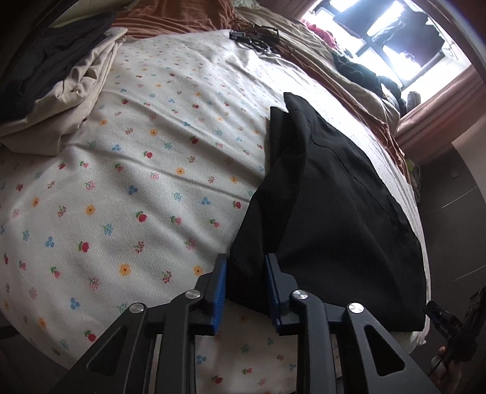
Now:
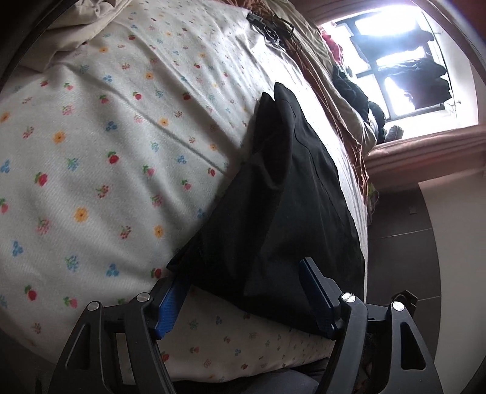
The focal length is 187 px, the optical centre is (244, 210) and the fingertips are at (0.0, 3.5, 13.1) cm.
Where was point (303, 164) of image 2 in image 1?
[327, 165]
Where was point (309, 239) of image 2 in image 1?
[349, 238]
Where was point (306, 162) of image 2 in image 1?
[330, 162]
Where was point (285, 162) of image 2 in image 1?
[300, 170]
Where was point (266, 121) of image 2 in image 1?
[281, 136]
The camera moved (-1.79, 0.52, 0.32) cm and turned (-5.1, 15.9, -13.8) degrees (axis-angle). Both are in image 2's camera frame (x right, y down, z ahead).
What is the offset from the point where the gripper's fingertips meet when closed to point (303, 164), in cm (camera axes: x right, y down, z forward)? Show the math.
Same point in image 1: (327, 165)
Lens distortion: too large to triangulate
Depth ≈ 21.4 cm
Right of the camera ≈ 7.2 cm
Down from the camera ≈ -5.7 cm
From the fingertips = (right, down, depth) - fingertips = (7.2, -5.7, 21.4) - (0.0, 3.5, 13.1) = (7.2, -9.2, 8.3) cm
Between the fingers? no
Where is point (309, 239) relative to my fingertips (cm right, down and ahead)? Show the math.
Same point in image 1: (349, 238)
Lens distortion: too large to triangulate
Depth ≈ 18.3 cm
Right of the camera ≈ 6.6 cm
Down from the camera ≈ 3.0 cm
From the fingertips = (right, down, depth) - fingertips = (6.6, 3.0, 18.3) - (0.0, 3.5, 13.1) = (6.6, -0.5, 5.2) cm
Between the fingers? no
